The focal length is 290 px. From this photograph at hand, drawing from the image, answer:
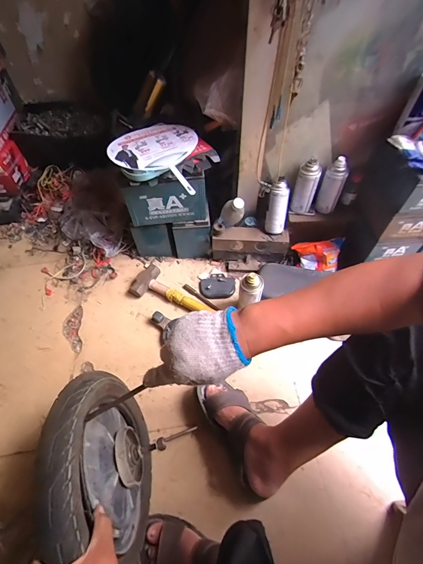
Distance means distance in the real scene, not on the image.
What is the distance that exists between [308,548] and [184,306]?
648mm

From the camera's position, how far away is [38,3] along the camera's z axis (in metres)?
1.08

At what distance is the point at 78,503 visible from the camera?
0.39 metres

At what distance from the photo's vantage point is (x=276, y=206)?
881 millimetres

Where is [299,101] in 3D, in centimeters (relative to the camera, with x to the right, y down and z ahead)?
(20.9, -43.0, 70.2)

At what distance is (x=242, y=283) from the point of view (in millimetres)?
811

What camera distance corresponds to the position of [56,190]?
1.17m

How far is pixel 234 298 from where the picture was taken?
967mm

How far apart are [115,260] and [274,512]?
86.4 cm

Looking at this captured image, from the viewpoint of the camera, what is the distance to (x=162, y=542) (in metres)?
0.59

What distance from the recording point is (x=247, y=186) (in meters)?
0.90

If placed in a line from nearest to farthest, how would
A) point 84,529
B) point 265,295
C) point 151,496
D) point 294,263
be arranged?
1. point 84,529
2. point 151,496
3. point 265,295
4. point 294,263

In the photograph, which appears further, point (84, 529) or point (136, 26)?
point (136, 26)

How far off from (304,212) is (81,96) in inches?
44.01

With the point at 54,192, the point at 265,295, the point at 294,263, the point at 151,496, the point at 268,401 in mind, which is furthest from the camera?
the point at 54,192

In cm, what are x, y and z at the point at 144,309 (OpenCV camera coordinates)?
(-21.4, 8.9, 94.5)

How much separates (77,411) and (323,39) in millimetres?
849

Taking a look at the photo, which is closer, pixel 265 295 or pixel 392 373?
pixel 392 373

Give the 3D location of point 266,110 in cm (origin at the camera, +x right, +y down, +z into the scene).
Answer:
(13.1, -41.0, 70.4)

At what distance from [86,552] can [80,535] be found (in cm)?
2.1

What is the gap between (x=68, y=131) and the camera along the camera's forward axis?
1090 millimetres

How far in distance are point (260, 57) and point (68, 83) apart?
106.4 centimetres
